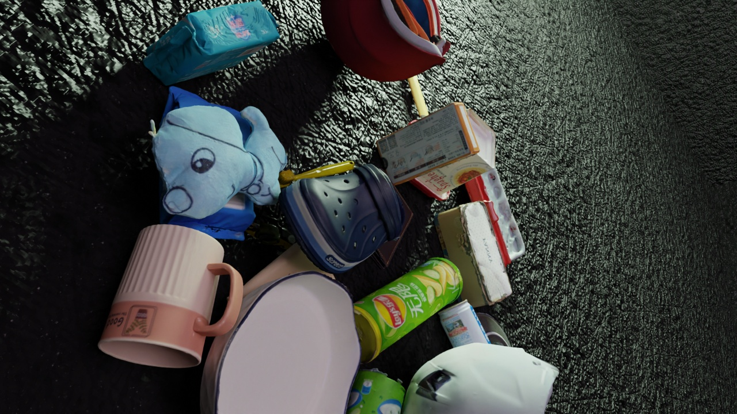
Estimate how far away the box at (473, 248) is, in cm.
87.3
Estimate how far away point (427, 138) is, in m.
0.755
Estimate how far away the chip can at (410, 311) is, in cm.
70.2
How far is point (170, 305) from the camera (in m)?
0.421
